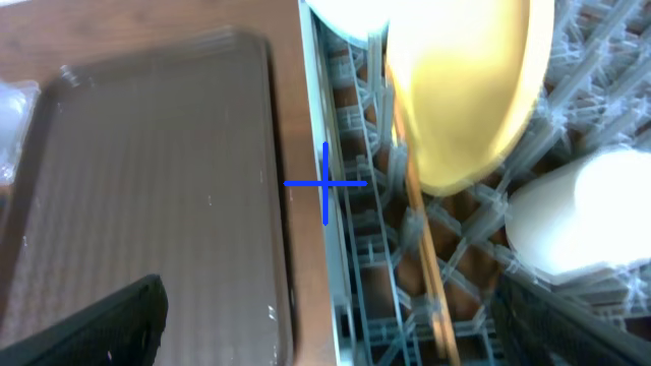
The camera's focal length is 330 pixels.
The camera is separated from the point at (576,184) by 171 millimetres.
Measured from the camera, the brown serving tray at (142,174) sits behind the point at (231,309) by 67 millimetres.
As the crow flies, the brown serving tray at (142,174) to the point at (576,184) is 377 millimetres.
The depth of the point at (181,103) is 387 millimetres.
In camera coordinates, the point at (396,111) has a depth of 250 millimetres.
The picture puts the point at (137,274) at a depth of 314 millimetres.
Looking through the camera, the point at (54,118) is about 407 millimetres away.
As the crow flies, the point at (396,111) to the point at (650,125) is 225 millimetres.
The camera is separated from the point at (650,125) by 279 millimetres.
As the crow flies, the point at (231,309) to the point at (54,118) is 340 millimetres.
